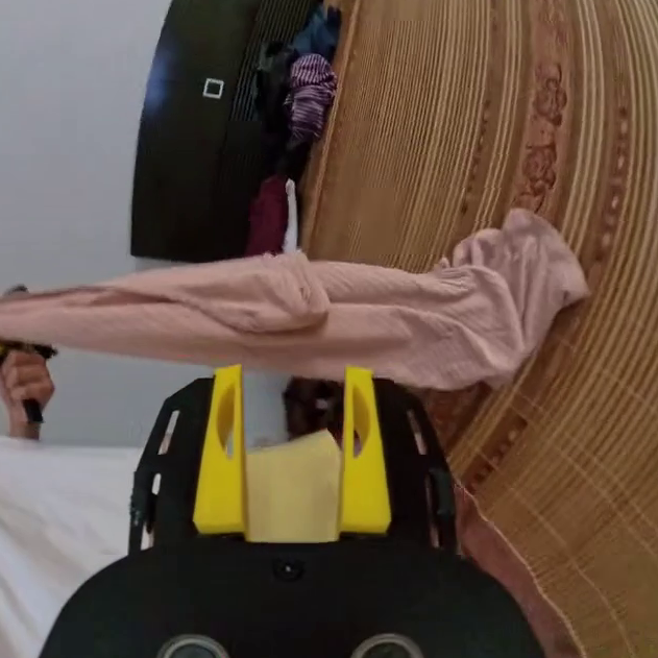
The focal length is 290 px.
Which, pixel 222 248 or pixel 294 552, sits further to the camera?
pixel 222 248

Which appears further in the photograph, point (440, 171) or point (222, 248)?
point (222, 248)

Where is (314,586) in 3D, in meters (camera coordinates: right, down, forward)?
(-0.001, 0.045, 0.040)

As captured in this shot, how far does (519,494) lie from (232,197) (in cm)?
103.7

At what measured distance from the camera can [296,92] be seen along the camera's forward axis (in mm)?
570

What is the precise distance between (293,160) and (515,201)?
67.0 centimetres

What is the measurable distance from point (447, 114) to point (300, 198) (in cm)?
46.6

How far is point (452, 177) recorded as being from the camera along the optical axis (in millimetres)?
320

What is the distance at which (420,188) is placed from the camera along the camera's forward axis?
368 mm

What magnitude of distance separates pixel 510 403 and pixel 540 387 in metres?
0.04

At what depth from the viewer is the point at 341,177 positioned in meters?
0.54

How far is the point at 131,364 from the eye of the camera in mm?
1114

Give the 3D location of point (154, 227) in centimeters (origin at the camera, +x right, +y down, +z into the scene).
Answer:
(-59.7, -35.9, 87.1)

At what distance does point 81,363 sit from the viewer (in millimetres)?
994

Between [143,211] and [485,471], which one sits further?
[143,211]

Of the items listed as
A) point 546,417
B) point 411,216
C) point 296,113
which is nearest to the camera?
point 546,417

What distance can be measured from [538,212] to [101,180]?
3.790 feet

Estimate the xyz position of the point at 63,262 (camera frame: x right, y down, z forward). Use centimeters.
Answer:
(-97.9, -26.0, 78.8)

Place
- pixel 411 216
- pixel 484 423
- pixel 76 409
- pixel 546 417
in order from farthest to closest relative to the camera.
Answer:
pixel 76 409 → pixel 411 216 → pixel 484 423 → pixel 546 417

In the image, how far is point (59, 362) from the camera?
944mm

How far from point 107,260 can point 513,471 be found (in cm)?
124.3

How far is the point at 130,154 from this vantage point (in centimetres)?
73.5

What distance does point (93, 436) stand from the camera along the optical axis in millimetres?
1176
